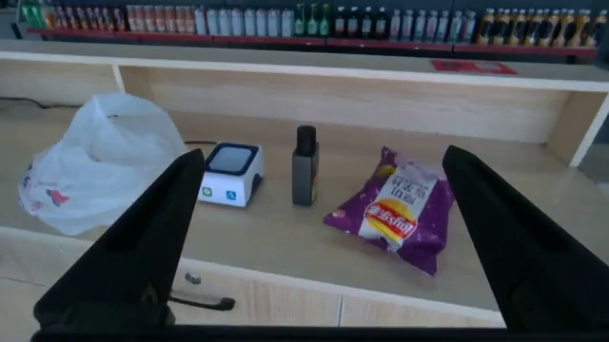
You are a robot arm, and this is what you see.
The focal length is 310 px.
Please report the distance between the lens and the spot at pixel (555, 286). The spot at pixel (555, 286) sits about 6.6 centimeters away.
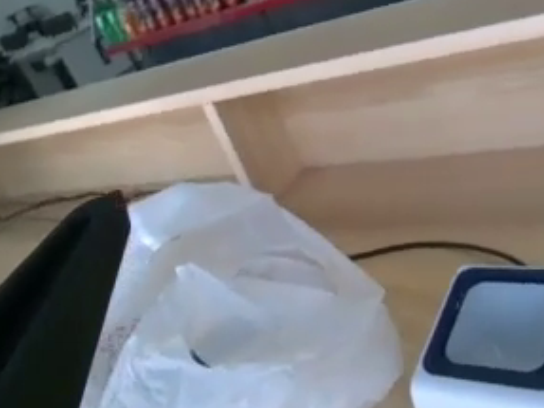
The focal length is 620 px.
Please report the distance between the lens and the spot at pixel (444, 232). The spot at pixel (444, 232) sits about 60.9 centimeters away.
